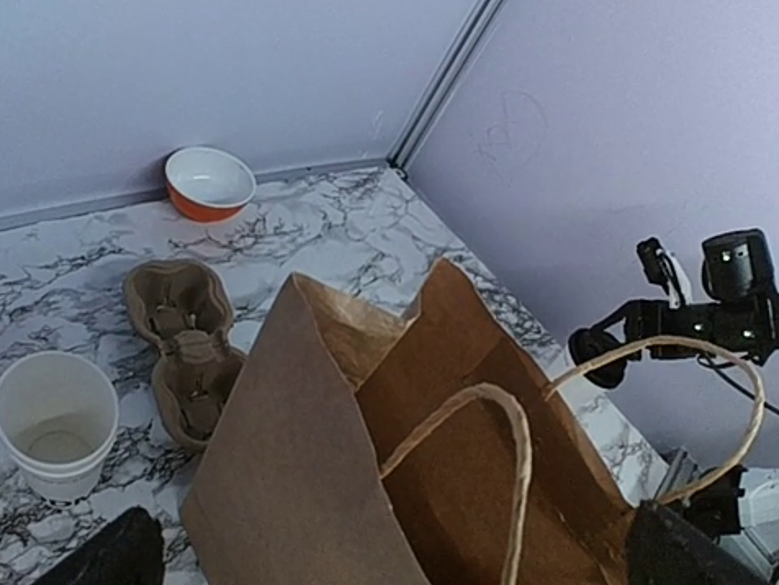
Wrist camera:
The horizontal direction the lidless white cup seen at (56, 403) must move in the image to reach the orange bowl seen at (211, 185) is right.
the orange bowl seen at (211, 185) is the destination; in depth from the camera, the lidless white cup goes farther
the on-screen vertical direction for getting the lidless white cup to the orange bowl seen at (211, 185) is up
